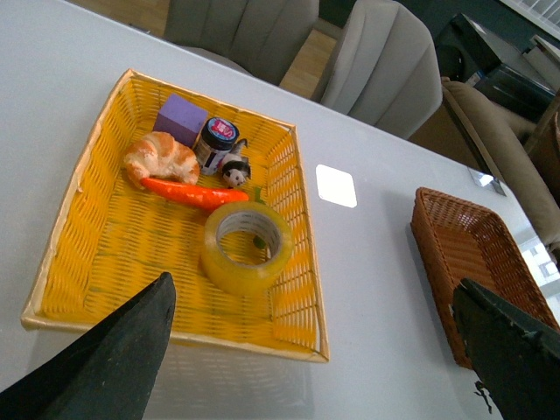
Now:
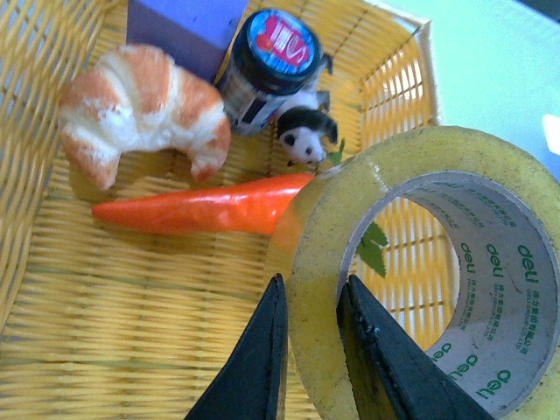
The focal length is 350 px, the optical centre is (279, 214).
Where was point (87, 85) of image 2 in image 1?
[140, 144]
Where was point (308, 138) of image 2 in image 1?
[236, 173]
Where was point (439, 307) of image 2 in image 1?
[303, 242]
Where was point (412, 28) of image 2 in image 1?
[287, 129]
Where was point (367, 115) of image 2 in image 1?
[269, 170]
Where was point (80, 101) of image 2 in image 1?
[137, 150]
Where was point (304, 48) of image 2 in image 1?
[231, 131]
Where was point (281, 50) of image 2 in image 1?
[221, 131]
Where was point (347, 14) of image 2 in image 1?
[255, 123]
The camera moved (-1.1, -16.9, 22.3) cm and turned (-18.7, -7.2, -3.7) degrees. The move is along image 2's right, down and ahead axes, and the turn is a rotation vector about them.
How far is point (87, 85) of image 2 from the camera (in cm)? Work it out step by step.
Same point in image 1: (140, 144)
Lens distortion: small
Without the rotation = (140, 144) rotated by (18.7, 7.2, 3.7) degrees = (183, 9)
Disparity in x = 183 - 87 = 96 px
Pixels from centre = 183 - 279 = -96 px
Depth = (focal length * move right - pixels from centre * move ahead) / disparity = (350 * (-1.1) - (-96) * 22.3) / 96 = (-385 - (-2140.8)) / 96 = 1755.8 / 96 = 18.3 cm
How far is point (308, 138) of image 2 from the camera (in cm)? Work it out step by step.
Same point in image 1: (236, 173)
Lens distortion: small
Without the rotation = (236, 173) rotated by (18.7, 7.2, 3.7) degrees = (285, 47)
Disparity in y = 47 - 138 = -91 px
Pixels from centre = 47 - 214 = -167 px
Depth = (focal length * move down - pixels from centre * move ahead) / disparity = (350 * (-16.9) - (-167) * 22.3) / (-91) = (-5915 - (-3724.1)) / (-91) = -2190.9 / (-91) = 24.1 cm
